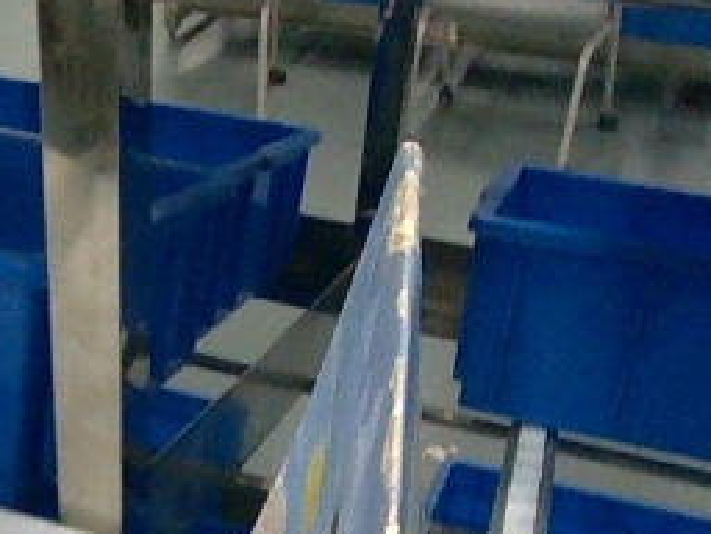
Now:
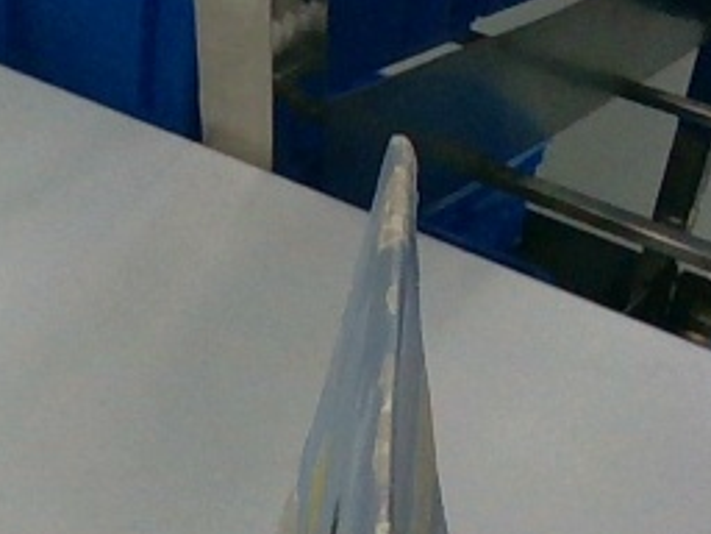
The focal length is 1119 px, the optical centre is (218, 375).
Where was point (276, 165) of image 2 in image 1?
[126, 532]
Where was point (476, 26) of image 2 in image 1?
[198, 349]
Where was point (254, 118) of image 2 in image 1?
[105, 494]
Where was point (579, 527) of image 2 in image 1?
out of view
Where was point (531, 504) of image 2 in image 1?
out of view
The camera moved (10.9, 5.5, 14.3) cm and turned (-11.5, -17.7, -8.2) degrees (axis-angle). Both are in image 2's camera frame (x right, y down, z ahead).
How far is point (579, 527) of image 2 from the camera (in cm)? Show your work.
In image 1: out of view, so can't triangulate
Estimated depth ≈ 32.1 cm
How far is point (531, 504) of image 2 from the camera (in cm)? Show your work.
In image 1: out of view, so can't triangulate
Estimated depth ≈ 32.7 cm
